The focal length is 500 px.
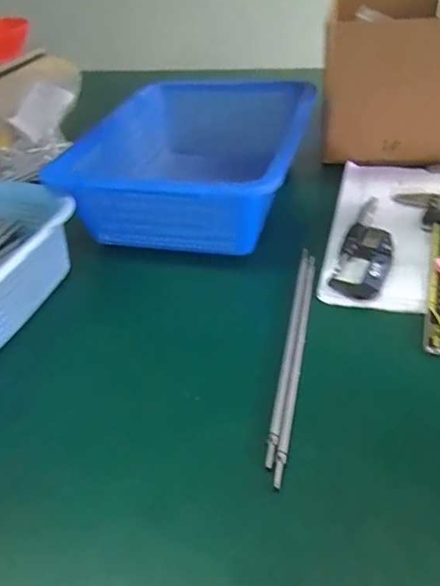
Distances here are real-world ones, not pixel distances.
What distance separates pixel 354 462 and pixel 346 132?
466 mm

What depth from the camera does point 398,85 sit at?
0.652 metres

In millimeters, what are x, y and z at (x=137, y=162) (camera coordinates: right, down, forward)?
(-120, -189, 726)

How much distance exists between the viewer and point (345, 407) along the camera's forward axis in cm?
42.6

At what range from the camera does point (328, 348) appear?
456mm

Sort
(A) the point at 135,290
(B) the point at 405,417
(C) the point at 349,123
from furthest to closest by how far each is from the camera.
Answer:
(C) the point at 349,123
(A) the point at 135,290
(B) the point at 405,417

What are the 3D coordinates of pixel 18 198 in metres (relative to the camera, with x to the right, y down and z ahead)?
(-0.235, -0.110, 0.583)

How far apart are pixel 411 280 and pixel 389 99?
0.958 feet

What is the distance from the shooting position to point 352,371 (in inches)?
17.19

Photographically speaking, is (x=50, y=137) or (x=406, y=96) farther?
(x=50, y=137)

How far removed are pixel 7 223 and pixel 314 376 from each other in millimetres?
387

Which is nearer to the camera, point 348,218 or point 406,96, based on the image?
point 348,218

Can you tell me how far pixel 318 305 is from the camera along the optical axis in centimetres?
50.3

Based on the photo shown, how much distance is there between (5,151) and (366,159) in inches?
21.06

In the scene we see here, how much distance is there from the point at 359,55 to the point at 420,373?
16.70 inches

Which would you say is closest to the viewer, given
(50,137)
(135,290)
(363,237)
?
(363,237)

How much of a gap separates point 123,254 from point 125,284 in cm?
3.7

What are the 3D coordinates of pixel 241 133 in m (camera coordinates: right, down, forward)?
(0.035, -0.257, 0.805)

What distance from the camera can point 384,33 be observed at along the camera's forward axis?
0.615 m

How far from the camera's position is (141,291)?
610 millimetres

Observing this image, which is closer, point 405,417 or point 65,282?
point 405,417

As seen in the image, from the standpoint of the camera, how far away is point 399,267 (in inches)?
20.69

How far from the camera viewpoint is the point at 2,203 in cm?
58.7
